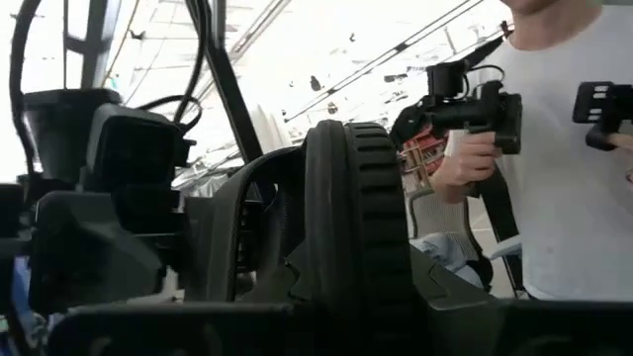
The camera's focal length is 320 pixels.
Which of the spot at pixel [372, 159] and the spot at pixel [54, 234] is at the greater distance from the camera?
=> The spot at pixel [54, 234].
Which of the spot at pixel [337, 264] and the spot at pixel [559, 59] is at the greater distance from the camera?
=> The spot at pixel [559, 59].
Which of the spot at pixel [536, 48] and the spot at pixel [92, 107] is at the greater distance from the camera?
=> The spot at pixel [536, 48].
